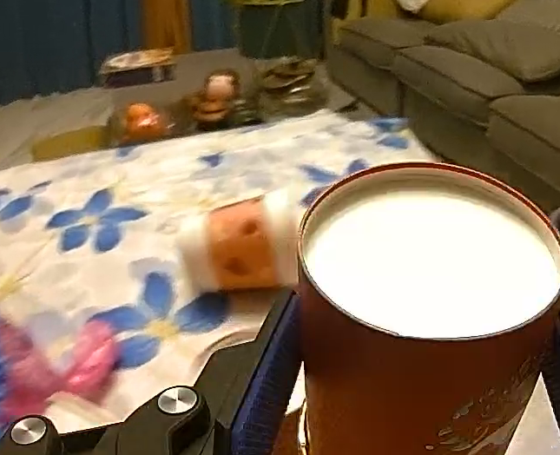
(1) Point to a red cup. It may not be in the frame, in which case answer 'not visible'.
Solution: (427, 372)
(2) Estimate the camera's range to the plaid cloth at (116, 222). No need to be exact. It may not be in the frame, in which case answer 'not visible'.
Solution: not visible
